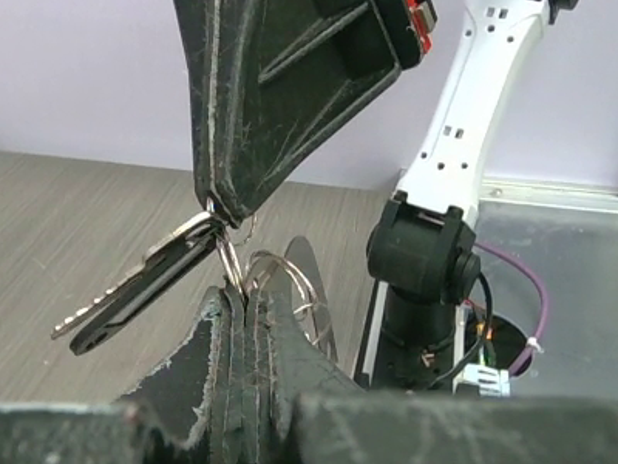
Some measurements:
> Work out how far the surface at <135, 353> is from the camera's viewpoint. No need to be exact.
around 0.58 m
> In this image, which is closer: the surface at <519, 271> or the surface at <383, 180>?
the surface at <519, 271>
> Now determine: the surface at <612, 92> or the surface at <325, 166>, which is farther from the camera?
the surface at <325, 166>
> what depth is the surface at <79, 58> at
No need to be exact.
around 0.83 m
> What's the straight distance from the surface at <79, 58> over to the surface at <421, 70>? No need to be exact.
around 0.47 m
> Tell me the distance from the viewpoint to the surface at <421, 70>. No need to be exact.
around 0.74 m
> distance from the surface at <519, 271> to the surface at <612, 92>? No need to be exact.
around 0.25 m
